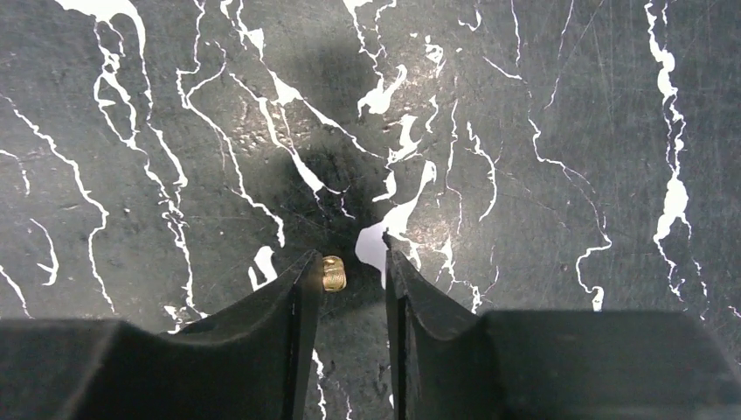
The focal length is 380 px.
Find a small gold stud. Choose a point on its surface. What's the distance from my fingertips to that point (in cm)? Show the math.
Where the fingertips would meet: at (351, 259), depth ≈ 14.9 cm
Small gold stud: at (335, 282), depth ≈ 15.5 cm
Forward = object depth - fingertip depth = 15.5 - 14.9 = 0.6 cm
Right of the fingertips ≈ -0.6 cm
Down from the fingertips ≈ 1.0 cm
Straight-line distance = √(forward² + right² + down²) = √(0.6² + (-0.6)² + 1.0²) = 1.3 cm
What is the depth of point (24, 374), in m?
0.030
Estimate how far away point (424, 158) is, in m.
0.150
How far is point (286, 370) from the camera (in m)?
0.082
